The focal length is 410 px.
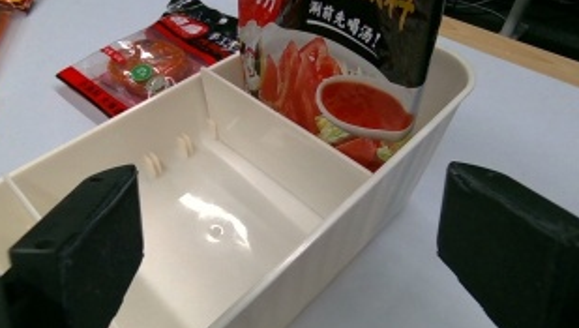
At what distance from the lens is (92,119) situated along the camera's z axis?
296 mm

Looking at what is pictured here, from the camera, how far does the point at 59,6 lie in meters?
0.410

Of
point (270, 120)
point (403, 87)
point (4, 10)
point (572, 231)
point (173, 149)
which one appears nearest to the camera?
point (572, 231)

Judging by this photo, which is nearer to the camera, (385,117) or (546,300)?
(546,300)

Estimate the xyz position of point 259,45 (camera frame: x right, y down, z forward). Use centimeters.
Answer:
(-1.8, -6.8, 23.4)

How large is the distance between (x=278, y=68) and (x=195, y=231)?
0.103 metres

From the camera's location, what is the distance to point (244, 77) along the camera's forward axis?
268 mm

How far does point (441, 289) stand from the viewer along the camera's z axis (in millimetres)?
220

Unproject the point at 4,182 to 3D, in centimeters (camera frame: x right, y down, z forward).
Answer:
(-13.8, 0.9, 18.6)

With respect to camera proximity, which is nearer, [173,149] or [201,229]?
[201,229]

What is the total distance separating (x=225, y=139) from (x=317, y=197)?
7.8cm

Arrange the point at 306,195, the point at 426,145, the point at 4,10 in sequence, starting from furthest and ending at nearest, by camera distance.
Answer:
the point at 4,10
the point at 306,195
the point at 426,145

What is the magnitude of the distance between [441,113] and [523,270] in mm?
108

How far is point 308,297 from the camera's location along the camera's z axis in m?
0.189

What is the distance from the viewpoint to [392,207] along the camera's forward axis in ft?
0.715

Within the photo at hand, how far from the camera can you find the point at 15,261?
0.059 m

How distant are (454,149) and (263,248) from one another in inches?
6.03

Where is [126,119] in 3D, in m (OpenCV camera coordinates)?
(-0.092, -0.025, 0.223)

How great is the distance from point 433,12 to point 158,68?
0.229 metres

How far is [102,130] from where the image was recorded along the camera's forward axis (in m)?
0.214

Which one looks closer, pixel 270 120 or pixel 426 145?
pixel 426 145

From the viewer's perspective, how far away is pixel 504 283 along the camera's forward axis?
0.265 ft

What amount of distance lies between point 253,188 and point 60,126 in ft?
0.519
